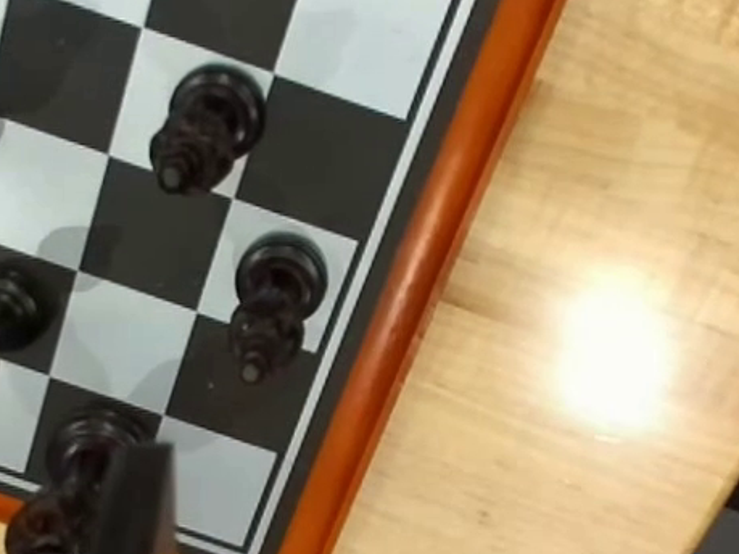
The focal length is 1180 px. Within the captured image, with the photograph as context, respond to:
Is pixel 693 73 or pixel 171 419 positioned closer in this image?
pixel 693 73

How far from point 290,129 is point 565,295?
108 mm

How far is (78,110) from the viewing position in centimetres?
34.6

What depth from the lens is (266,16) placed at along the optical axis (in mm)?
334

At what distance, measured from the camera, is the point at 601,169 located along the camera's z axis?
0.371m

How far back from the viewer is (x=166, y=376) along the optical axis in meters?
0.377

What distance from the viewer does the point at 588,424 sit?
0.405 meters

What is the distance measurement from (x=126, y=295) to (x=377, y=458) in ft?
0.361

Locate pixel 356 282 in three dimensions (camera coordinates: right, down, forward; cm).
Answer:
(-0.4, 0.2, 36.2)

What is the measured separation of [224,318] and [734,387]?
16.9cm

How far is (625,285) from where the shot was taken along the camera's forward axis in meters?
0.385

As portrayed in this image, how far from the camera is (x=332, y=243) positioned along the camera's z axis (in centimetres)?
35.7

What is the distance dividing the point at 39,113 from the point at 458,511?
0.656 feet

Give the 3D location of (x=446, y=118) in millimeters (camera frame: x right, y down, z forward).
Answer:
(22, -45, 343)

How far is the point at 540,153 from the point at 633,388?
0.088 meters

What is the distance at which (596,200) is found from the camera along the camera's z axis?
0.374 m

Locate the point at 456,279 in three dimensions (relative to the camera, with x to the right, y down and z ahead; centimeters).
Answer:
(2.8, 0.1, 38.8)

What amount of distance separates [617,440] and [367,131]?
144 mm

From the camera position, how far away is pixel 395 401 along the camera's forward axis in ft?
1.273
